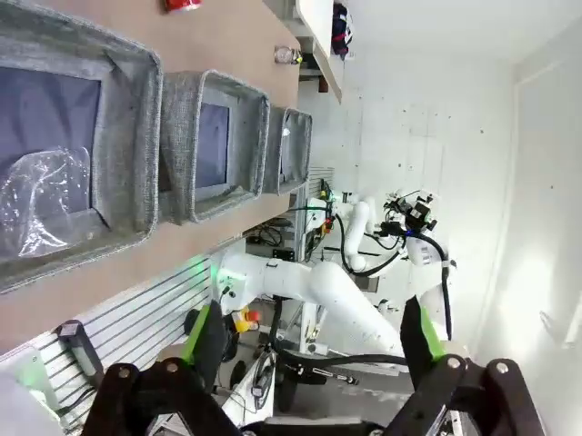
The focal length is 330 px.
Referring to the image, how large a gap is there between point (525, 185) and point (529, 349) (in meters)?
1.573

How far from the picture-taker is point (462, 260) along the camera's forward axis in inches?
137.04

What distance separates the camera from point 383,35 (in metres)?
2.865

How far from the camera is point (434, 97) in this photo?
319.2 cm

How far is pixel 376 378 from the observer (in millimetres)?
3701

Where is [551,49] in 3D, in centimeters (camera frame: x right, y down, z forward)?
(213.4, -144.4, 185.2)

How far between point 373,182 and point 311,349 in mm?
2041

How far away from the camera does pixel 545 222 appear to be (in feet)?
7.325

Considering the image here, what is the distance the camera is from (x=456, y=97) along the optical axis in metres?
3.111

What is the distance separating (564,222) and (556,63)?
129.3cm

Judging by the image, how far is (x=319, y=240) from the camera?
7.937 feet

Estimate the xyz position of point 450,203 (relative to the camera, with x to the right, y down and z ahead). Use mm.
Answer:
(1727, -222, 3390)

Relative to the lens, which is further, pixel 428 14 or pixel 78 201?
pixel 428 14

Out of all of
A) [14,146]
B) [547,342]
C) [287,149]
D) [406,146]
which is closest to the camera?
[14,146]

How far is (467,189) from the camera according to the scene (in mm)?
3296

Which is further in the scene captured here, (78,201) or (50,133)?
(78,201)

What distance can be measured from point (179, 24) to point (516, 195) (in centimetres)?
352.2

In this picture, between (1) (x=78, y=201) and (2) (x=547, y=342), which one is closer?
(1) (x=78, y=201)

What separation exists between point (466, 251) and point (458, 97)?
1728 millimetres

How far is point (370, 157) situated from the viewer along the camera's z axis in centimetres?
357.4

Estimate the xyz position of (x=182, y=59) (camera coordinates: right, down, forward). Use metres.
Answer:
(-0.183, -0.267, 0.473)

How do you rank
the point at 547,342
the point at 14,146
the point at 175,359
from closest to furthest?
the point at 175,359 < the point at 14,146 < the point at 547,342

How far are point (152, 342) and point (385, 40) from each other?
339.1 centimetres
